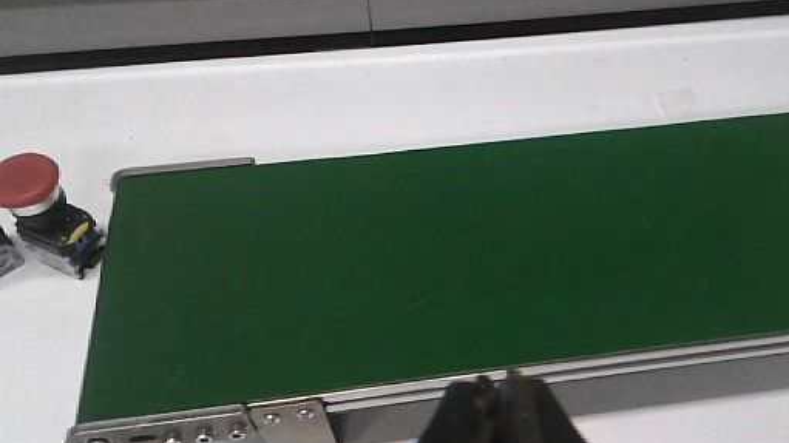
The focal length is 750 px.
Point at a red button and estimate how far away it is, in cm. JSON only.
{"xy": [33, 190], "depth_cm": 41.4}
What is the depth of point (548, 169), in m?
0.439
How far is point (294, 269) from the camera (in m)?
0.394
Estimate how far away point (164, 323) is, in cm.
37.3
